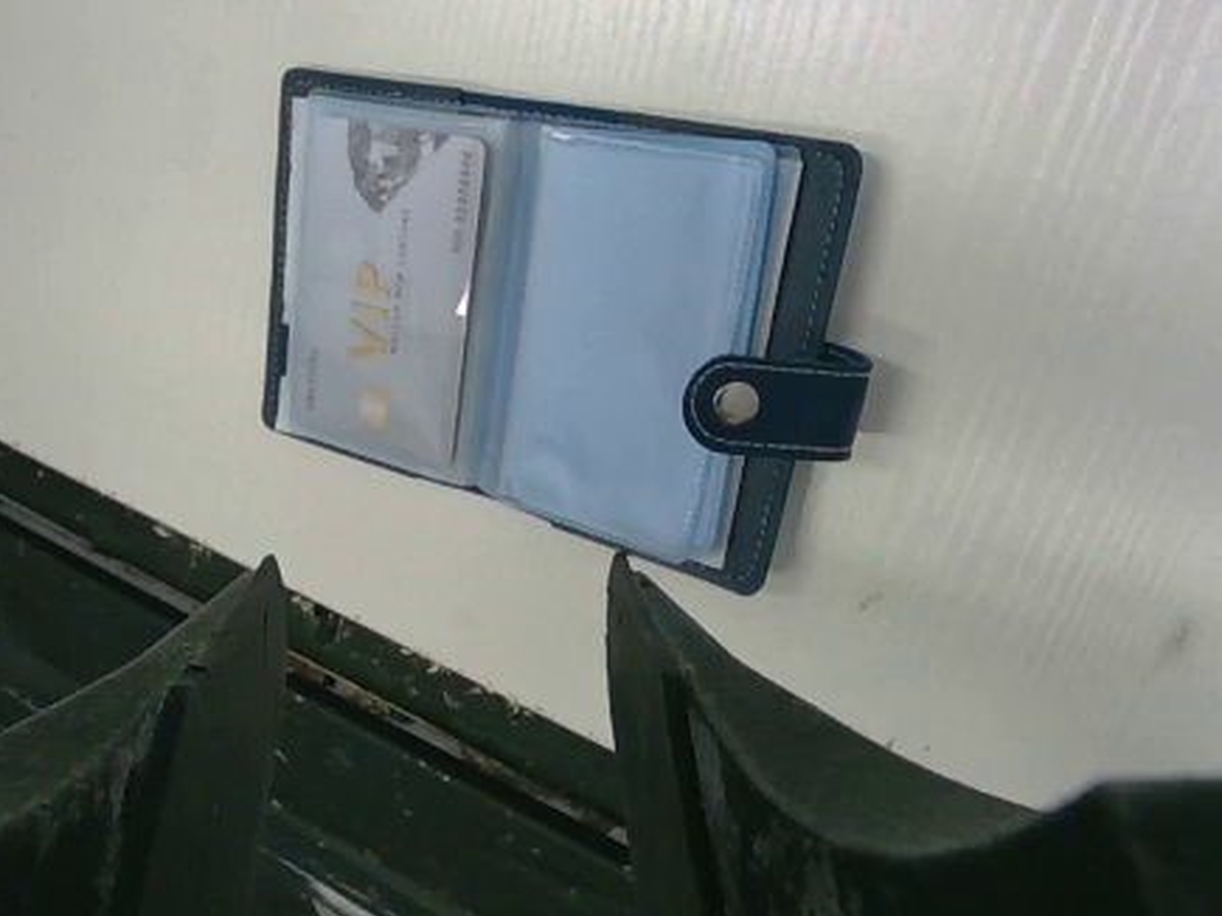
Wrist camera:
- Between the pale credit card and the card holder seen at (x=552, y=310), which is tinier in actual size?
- the pale credit card
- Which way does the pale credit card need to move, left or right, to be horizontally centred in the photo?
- right
